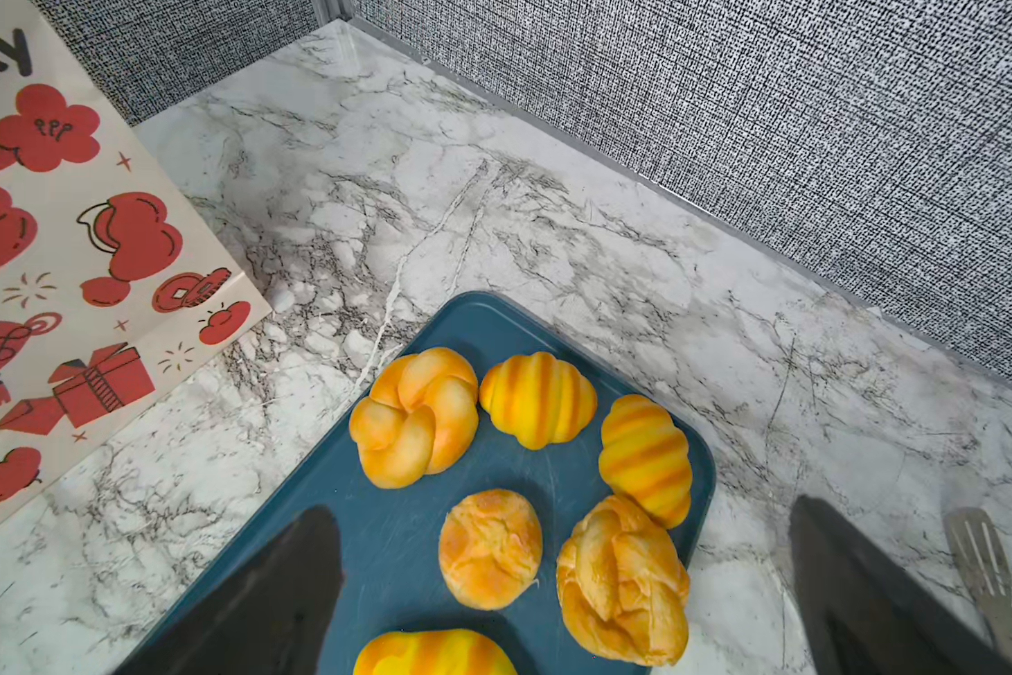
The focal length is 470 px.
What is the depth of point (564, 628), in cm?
31.1
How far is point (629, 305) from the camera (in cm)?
46.4
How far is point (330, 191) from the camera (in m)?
0.50
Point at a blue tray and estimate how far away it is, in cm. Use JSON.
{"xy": [394, 592], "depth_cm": 31.1}
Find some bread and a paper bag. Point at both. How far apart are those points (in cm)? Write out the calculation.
Bread: pixel (491, 544), depth: about 30.0 cm
Paper bag: pixel (84, 292), depth: about 27.1 cm
Gap across the image: about 27.8 cm
Depth gap = 30.0 - 27.1 = 2.9 cm
Distance = sqrt(gap across the image^2 + depth gap^2) = sqrt(27.8^2 + 2.9^2) = 28.0 cm
